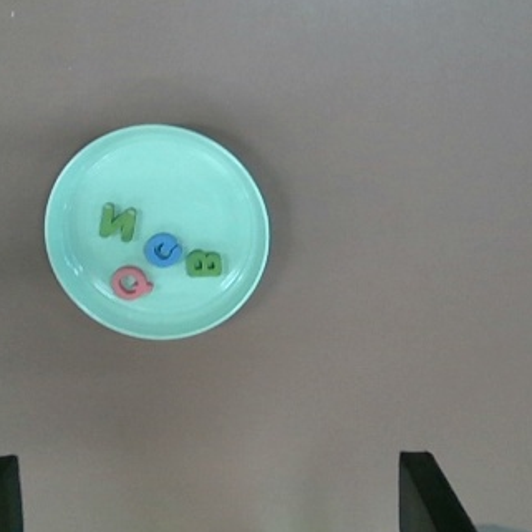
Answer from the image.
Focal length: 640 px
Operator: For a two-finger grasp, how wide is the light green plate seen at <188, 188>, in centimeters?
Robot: 19.8 cm
